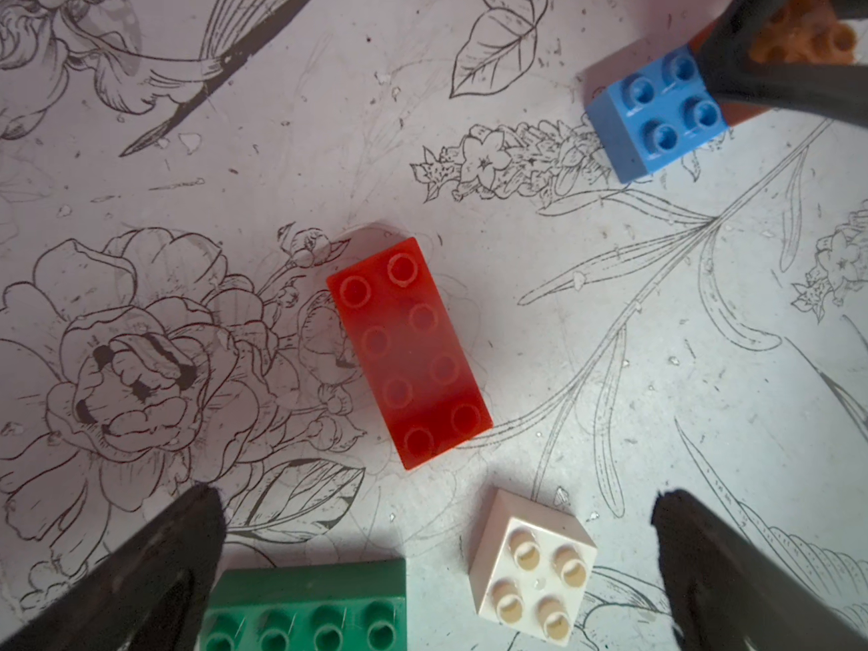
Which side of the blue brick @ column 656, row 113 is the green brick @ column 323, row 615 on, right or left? Left
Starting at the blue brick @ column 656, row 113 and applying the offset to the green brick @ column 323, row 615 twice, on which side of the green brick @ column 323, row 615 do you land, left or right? Left
